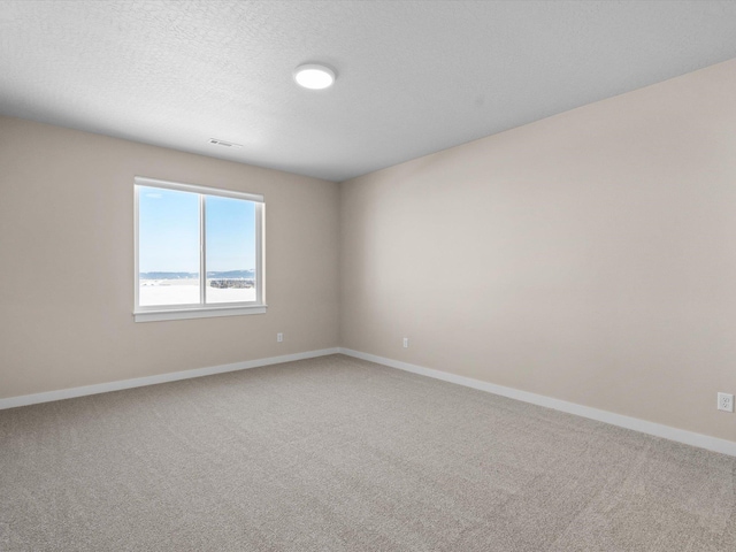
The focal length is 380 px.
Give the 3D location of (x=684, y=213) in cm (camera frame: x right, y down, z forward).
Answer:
(223, -44, 271)

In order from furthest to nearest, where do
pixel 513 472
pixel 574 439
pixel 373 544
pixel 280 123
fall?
pixel 280 123 > pixel 574 439 > pixel 513 472 > pixel 373 544

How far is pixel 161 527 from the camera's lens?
1804 mm

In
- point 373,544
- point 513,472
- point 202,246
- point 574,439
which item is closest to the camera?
point 373,544

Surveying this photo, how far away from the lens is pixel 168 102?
3.13 meters

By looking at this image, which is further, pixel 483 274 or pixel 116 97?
pixel 483 274

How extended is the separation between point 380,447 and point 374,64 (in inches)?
102

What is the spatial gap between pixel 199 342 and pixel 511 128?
13.5 ft

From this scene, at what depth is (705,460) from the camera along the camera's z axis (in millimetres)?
2449

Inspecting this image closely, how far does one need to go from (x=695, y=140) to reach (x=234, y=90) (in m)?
3.34

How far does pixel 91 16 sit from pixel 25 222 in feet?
7.52

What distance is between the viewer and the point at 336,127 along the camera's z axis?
367 cm

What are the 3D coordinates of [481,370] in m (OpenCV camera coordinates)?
(1.18, 0.99, 4.01)

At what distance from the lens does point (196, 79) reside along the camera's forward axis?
276 cm

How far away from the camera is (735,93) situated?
8.23ft

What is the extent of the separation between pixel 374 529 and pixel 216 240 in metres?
3.87

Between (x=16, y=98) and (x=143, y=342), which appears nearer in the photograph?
(x=16, y=98)

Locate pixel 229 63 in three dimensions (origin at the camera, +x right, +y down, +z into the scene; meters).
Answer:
(-0.92, -1.41, 2.55)

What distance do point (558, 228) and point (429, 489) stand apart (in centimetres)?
244

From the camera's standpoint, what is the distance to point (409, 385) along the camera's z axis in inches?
163

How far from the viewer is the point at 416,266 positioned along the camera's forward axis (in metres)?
4.71

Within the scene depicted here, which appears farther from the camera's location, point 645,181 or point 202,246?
point 202,246

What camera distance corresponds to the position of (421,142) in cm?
410
